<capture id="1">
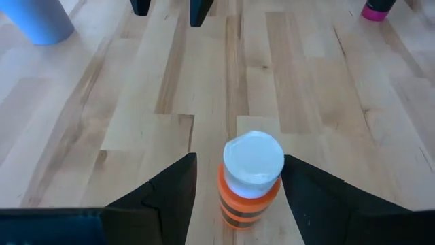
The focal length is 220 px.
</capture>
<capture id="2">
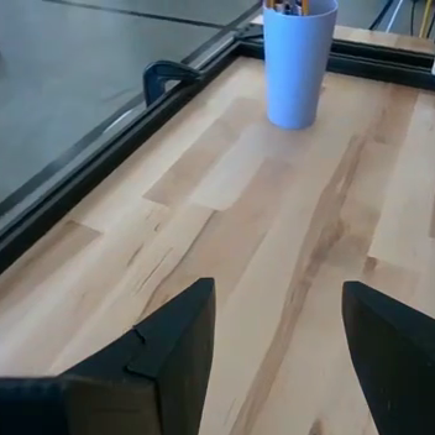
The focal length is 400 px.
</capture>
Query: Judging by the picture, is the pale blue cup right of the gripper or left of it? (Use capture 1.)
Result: left
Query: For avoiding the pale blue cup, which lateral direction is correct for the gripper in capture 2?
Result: left
